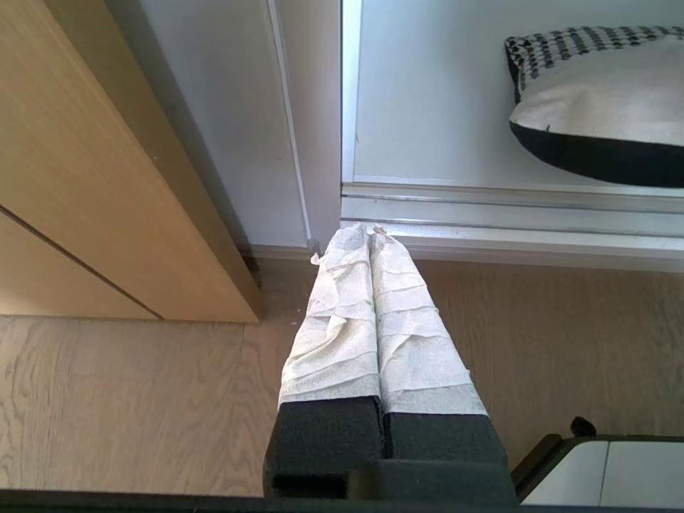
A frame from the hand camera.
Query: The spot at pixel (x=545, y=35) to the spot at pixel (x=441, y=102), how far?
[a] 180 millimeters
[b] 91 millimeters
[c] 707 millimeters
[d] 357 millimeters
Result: [a] 180 millimeters
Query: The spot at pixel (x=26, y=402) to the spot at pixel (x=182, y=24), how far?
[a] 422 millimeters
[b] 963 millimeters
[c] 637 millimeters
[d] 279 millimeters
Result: [c] 637 millimeters
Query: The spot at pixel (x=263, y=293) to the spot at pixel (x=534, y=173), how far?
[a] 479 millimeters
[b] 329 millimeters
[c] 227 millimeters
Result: [a] 479 millimeters
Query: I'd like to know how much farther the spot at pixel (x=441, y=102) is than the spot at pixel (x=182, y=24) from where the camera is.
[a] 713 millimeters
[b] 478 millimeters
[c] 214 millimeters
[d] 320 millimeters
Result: [b] 478 millimeters
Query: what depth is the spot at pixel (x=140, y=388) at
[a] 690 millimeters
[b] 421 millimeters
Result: [a] 690 millimeters
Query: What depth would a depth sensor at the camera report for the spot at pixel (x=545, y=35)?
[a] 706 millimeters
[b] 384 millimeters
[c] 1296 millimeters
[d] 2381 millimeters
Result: [a] 706 millimeters
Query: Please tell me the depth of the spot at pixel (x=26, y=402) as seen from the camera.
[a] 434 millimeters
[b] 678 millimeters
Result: [b] 678 millimeters
